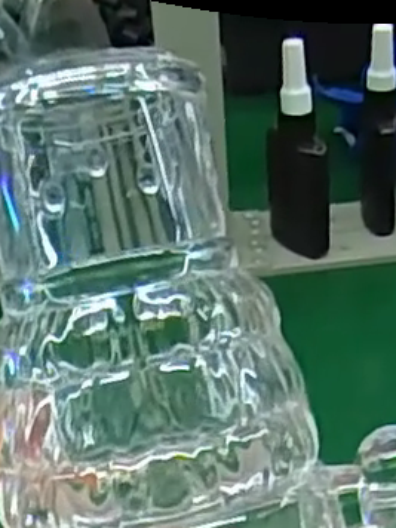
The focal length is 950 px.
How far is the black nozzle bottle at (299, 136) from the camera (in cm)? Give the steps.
Endpoints: (290, 37), (303, 256)
Actual size ≈ 15.4 cm
Size in pixels = √((303 - 290)² + (256 - 37)²) = 219 px
Distance from the camera = focal length · actual size / size in pixels = 950 · 15.4 / 219 = 66.8 cm
